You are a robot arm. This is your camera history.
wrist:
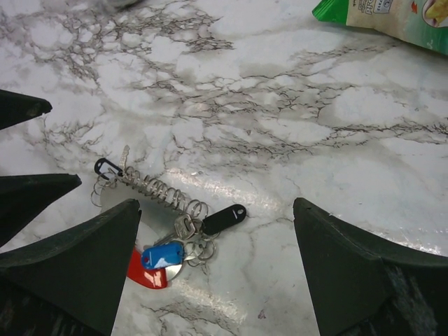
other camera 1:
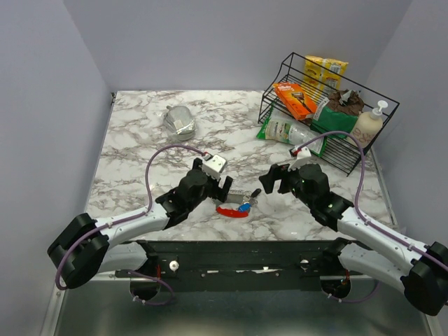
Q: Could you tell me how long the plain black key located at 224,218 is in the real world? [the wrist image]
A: It's 5.1 centimeters long.
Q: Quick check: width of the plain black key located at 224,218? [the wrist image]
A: Just about 1.9 centimeters.
